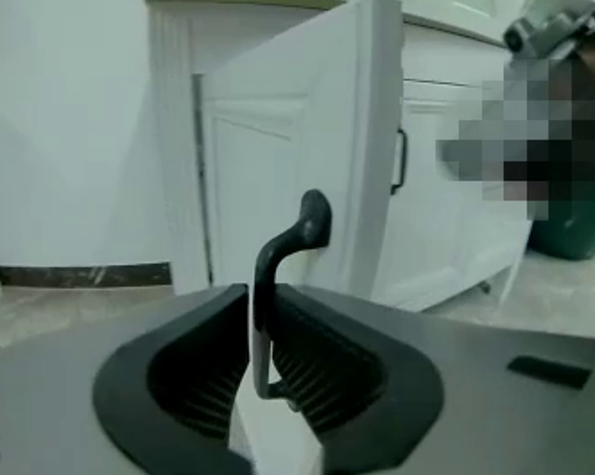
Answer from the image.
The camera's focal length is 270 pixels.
Could you estimate how far the spot at column 92, row 4 is from the camera?
43.7 cm.
Please report the distance between the lens and the spot at column 86, row 49.
49.6 cm.
What's the distance to the spot at column 92, row 259 from the camera position?
79.8 cm.
is the spot at column 124, row 164 closer than 50 cm to the camera
Write 1 for yes and 0 for no.
0
What is the distance between the camera and the spot at column 447, row 72?
40.6 cm.
I'm trying to tell which is farther from the camera, the spot at column 115, row 253 or the spot at column 215, row 61.
The spot at column 115, row 253.
Can you estimate how far the spot at column 92, row 4 is from the spot at column 115, row 253?
80.4 cm.
